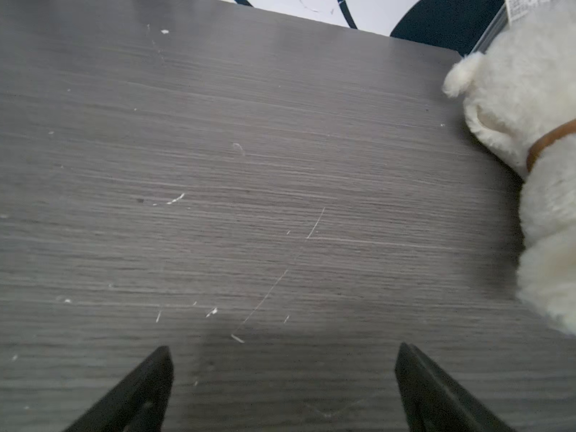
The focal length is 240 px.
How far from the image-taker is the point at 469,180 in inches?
8.19

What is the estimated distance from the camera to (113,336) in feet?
0.376

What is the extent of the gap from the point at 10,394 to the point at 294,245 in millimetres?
136

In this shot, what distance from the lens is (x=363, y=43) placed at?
0.338 meters

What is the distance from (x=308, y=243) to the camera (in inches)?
6.09

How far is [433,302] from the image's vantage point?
0.473 feet

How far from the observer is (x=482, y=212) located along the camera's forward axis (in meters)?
0.189

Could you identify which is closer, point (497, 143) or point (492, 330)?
point (492, 330)

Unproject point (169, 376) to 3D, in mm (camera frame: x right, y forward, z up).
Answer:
(-44, 91, -55)

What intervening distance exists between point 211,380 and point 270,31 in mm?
356

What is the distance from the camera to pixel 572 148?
0.140 meters

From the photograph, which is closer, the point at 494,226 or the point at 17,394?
the point at 17,394

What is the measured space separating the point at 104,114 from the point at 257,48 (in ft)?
0.585

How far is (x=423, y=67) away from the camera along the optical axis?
1.061 feet

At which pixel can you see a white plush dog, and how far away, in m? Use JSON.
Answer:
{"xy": [574, 168], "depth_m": 0.134}

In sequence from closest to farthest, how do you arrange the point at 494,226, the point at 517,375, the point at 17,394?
1. the point at 17,394
2. the point at 517,375
3. the point at 494,226

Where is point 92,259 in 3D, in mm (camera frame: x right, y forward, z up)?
(-104, 132, -22)

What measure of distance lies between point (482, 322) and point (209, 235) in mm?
171
